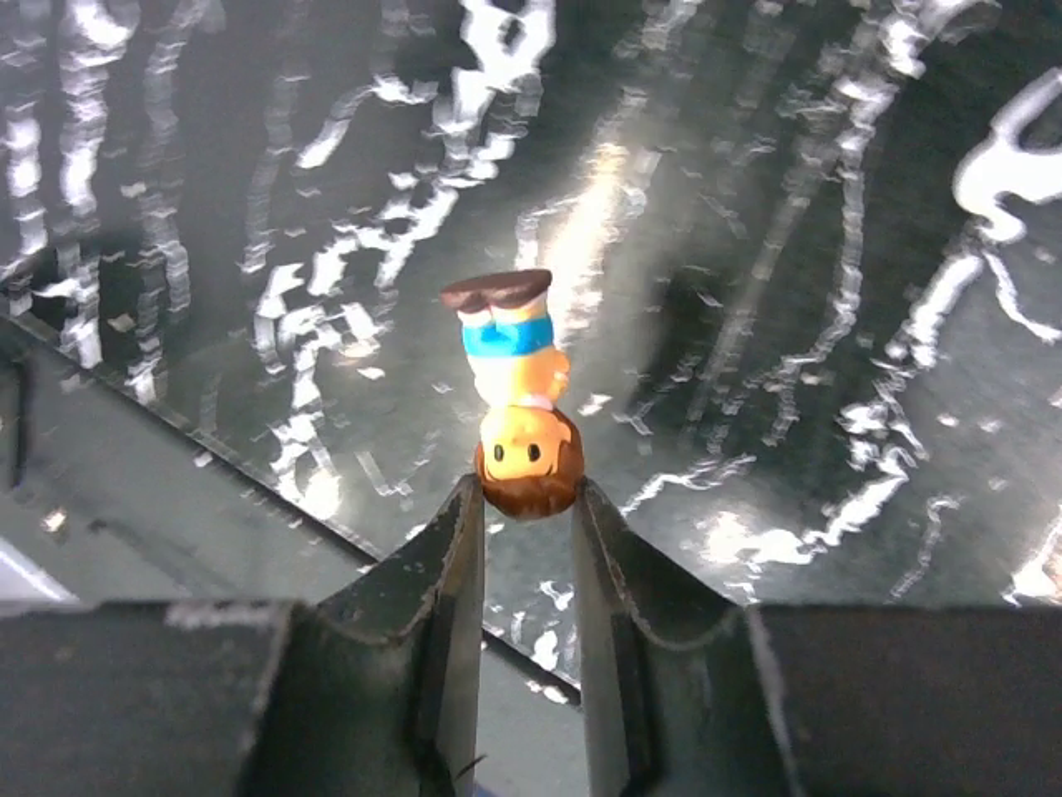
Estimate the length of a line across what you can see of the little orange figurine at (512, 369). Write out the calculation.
Real size ≈ 5.0 cm
Opposite edges: (494, 274), (541, 516)
Apparent size = √((541 − 494)² + (516 − 274)²) = 247 px
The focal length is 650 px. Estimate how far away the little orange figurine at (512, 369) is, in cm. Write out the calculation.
Depth = focal length × real size ÷ apparent size = 650 × 5.0 ÷ 247 = 13.2 cm
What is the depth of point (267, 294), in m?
0.225
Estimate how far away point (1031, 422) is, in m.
0.144
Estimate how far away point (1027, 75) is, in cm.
13.0
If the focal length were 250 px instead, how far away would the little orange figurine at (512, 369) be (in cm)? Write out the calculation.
Depth = focal length × real size ÷ apparent size = 250 × 5.0 ÷ 247 = 5.1 cm
